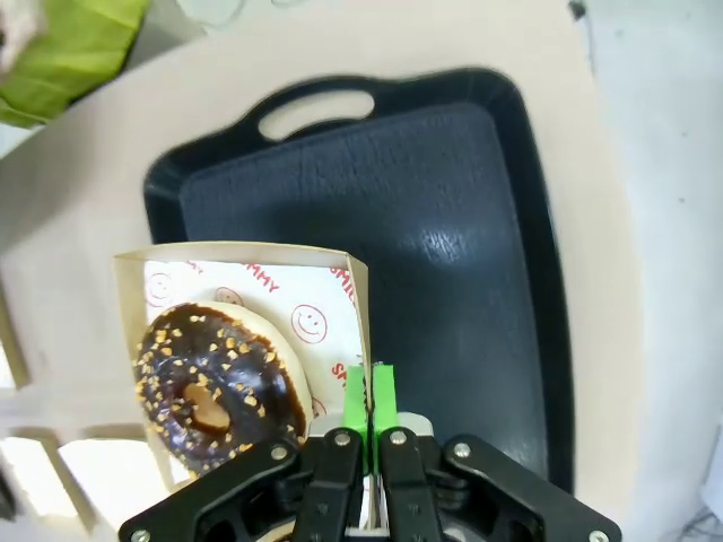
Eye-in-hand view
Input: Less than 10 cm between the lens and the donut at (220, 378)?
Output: No.
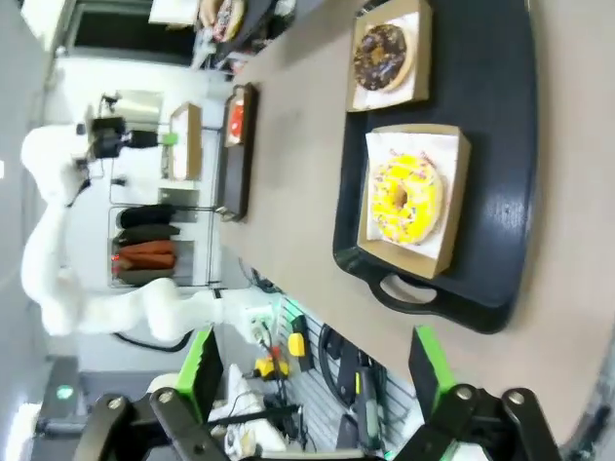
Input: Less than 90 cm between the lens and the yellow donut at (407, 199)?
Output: Yes.
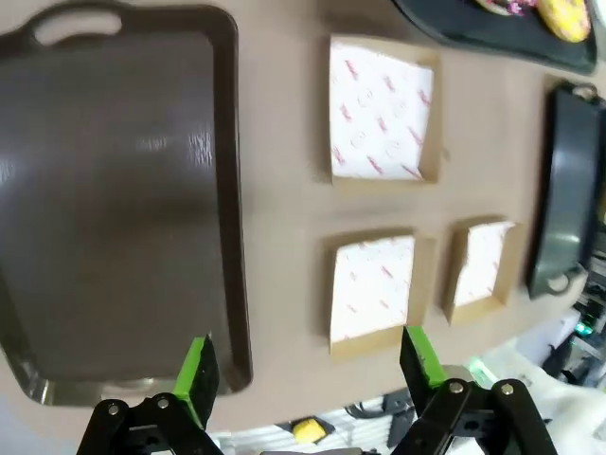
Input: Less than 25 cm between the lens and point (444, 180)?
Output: No.
